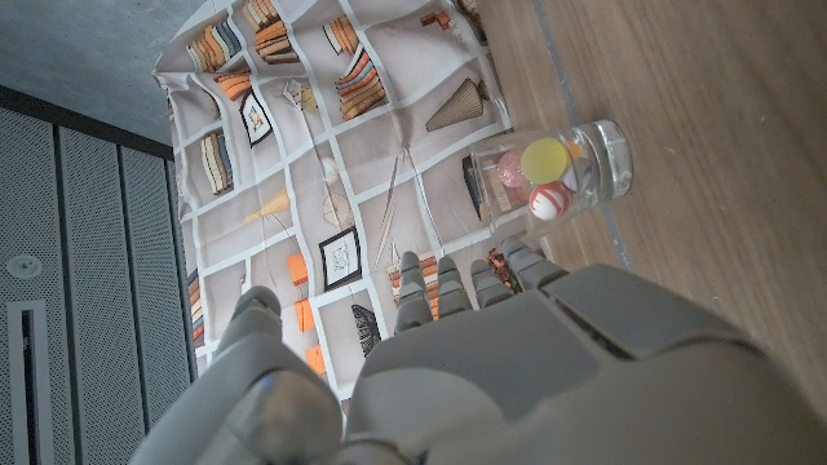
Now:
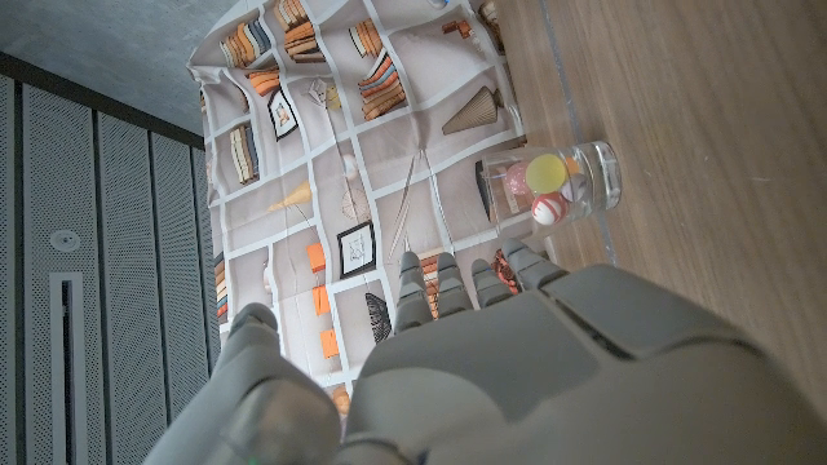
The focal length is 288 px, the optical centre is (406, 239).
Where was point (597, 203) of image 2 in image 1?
[604, 191]
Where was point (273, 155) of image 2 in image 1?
[247, 163]
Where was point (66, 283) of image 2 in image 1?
[27, 313]
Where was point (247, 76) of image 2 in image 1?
[216, 80]
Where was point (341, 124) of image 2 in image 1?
[318, 126]
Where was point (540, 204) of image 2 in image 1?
[539, 196]
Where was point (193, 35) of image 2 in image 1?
[159, 41]
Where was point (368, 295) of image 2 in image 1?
[355, 306]
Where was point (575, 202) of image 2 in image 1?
[580, 191]
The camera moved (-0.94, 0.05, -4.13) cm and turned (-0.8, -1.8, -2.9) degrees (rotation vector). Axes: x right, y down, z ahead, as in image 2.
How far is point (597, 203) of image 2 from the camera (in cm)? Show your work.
Match in image 1: (604, 191)
Lens distortion: small
With the camera's turn undone = (604, 191) rotated by (0.8, 1.8, 2.9) degrees = (620, 196)
Parallax in x = 620 - 597 = 23 px
Pixels from centre = 620 - 406 = 214 px
Depth = (focal length * move right - pixels from centre * move ahead) / parallax = (288 * (-0.94) - 214 * (-4.13)) / 23 = (-270.72 - (-883.82)) / 23 = 613.1 / 23 = 26.7 cm
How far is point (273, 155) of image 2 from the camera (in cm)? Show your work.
Match in image 1: (247, 163)
Lens distortion: small
With the camera's turn undone = (247, 163) rotated by (0.8, 1.8, 2.9) degrees = (262, 152)
Parallax in x = 262 - 273 = -11 px
Pixels from centre = 262 - 406 = -144 px
Depth = (focal length * move right - pixels from centre * move ahead) / parallax = (288 * (-0.94) - (-144) * (-4.13)) / (-11) = (-270.72 - 594.72) / (-11) = -865.44 / (-11) = 78.7 cm
